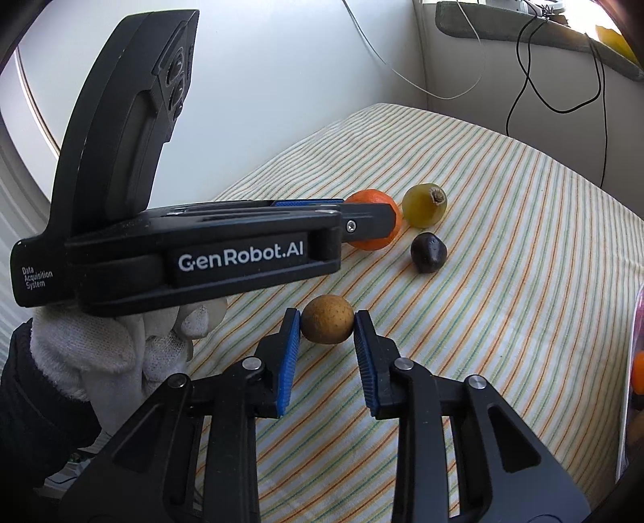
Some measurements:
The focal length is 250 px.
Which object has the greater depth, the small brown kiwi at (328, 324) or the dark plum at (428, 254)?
the dark plum
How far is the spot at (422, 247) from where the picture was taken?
approx. 0.140 meters
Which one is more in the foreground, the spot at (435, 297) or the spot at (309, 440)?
the spot at (309, 440)
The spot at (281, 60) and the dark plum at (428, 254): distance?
approx. 0.288 meters
